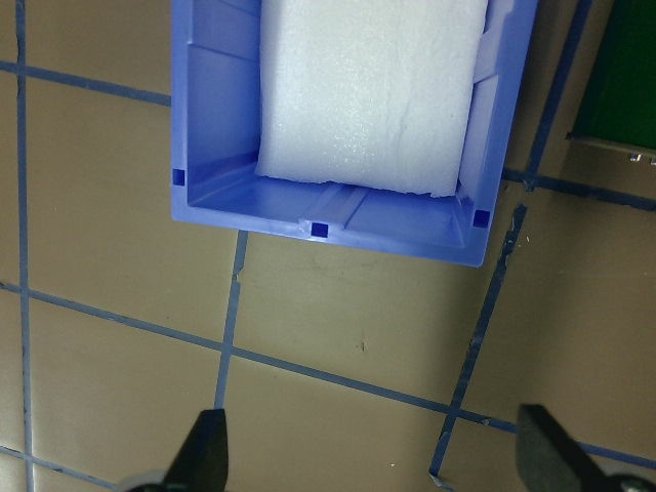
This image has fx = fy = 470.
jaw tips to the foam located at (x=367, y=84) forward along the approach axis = 8.9 in.
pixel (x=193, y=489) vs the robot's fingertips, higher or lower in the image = Lower.
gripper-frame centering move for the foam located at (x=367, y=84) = 0.6 in to the right / 6.4 in up.
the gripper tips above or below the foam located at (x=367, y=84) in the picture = Below.
